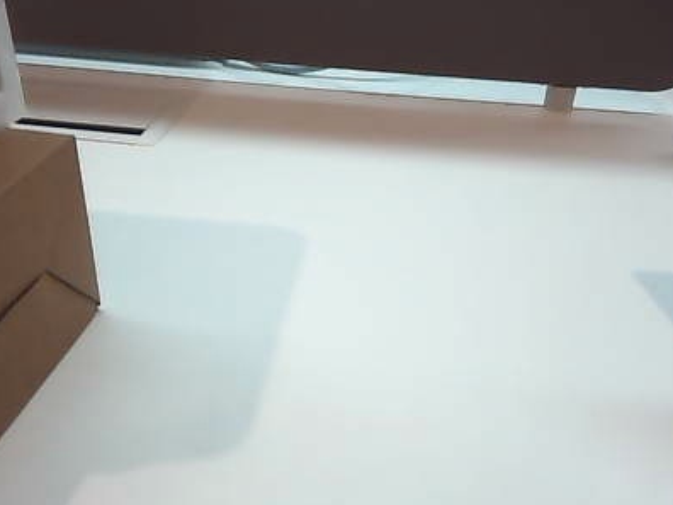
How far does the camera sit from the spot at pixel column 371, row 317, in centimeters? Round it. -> 39 centimeters
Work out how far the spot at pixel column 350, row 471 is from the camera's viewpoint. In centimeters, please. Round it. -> 30 centimeters
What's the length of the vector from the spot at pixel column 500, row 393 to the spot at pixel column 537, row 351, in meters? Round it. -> 0.04 meters
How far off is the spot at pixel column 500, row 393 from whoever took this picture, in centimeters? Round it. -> 34 centimeters
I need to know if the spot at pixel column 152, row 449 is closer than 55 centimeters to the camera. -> yep
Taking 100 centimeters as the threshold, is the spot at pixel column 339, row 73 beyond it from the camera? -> nope
